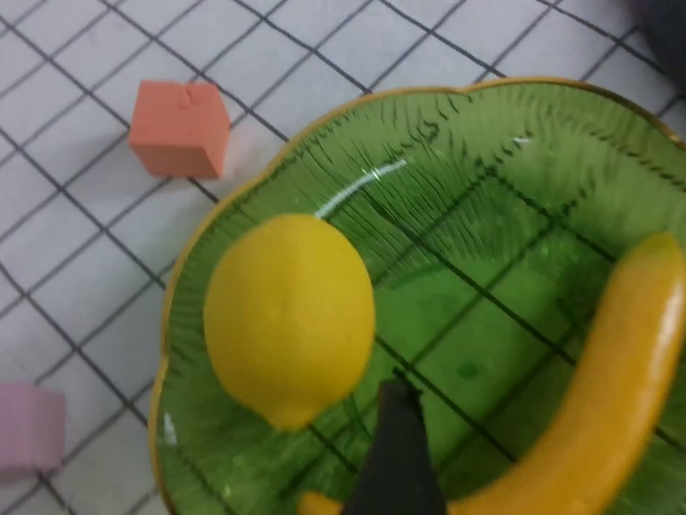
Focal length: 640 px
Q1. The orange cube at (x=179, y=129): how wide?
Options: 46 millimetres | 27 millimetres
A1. 46 millimetres

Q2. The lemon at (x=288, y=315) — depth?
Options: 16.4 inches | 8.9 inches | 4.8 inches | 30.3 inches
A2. 8.9 inches

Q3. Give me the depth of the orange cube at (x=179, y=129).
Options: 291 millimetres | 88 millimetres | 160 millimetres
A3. 291 millimetres

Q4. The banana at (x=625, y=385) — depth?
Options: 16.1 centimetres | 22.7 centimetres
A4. 22.7 centimetres

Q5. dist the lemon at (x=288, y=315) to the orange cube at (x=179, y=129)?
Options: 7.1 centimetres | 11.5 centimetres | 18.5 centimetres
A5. 11.5 centimetres

